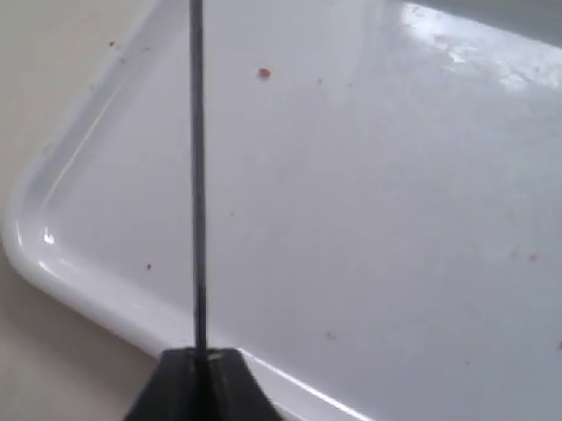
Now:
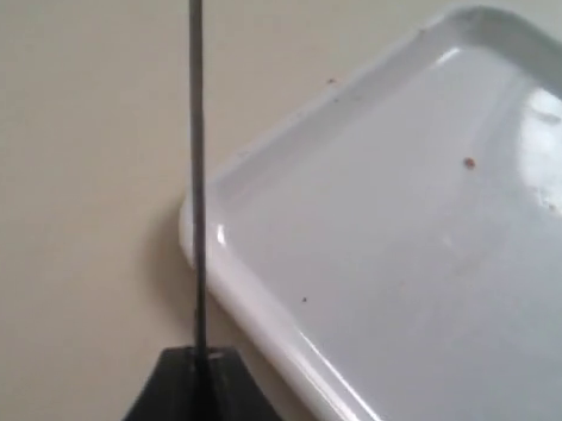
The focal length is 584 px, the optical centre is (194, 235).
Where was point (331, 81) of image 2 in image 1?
[112, 43]
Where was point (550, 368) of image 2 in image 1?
[391, 239]
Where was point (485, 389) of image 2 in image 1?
[337, 283]
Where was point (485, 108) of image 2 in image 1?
[264, 14]
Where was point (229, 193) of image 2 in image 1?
[43, 192]
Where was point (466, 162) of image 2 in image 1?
[260, 73]
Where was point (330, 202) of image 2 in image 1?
[146, 162]
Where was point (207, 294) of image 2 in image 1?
[52, 301]
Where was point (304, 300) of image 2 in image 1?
[148, 267]
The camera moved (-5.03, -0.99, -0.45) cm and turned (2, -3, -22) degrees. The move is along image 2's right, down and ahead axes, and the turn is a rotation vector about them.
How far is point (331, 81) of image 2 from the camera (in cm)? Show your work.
Match in image 1: (112, 43)
Lens distortion: small
Corrected for the turn = (112, 43) rotated by (-2, 3, 22) degrees = (216, 55)
Shift in x = 216 − 331 = -115 px
Pixels from centre = 216 − 194 = 22 px
Depth = (focal length × move right − pixels from centre × move ahead) / shift = (584 × (-5.03) − 22 × (-0.45)) / (-115) = (-2937.52 − (-9.9)) / (-115) = -2927.62 / (-115) = 25.5 cm
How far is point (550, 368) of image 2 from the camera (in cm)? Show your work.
Match in image 1: (391, 239)
Lens distortion: small
Corrected for the turn = (391, 239) rotated by (-2, 3, 22) degrees = (405, 340)
Shift in x = 405 − 550 = -145 px
Pixels from centre = 405 − 194 = 211 px
Depth = (focal length × move right − pixels from centre × move ahead) / shift = (584 × (-5.03) − 211 × (-0.45)) / (-145) = (-2937.52 − (-94.95)) / (-145) = -2842.57 / (-145) = 19.6 cm
